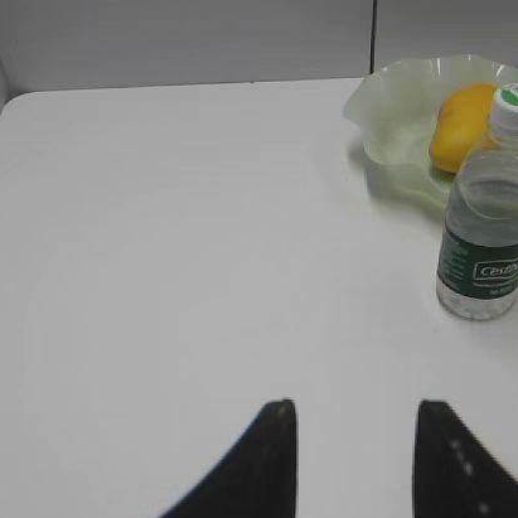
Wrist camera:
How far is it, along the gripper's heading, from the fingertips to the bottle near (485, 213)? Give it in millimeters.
About 282 mm along the axis.
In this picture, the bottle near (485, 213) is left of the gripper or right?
Right, no doubt.
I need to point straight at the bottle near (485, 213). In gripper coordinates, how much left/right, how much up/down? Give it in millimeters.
Shift 87 mm right and 25 mm down.
